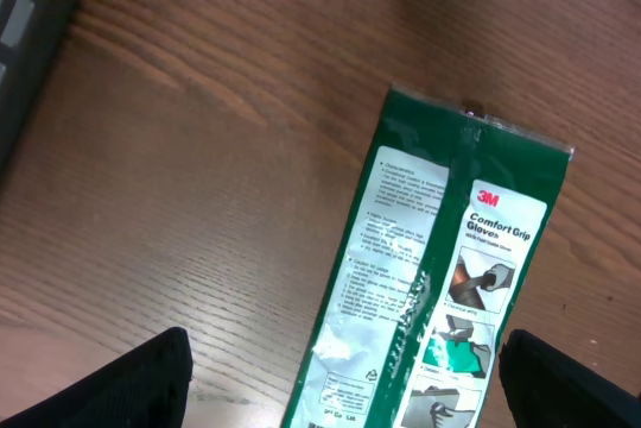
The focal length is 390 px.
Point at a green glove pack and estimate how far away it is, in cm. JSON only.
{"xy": [461, 182], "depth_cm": 26.3}
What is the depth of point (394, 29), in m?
0.268
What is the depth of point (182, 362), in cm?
9.4
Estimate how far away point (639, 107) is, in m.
0.290
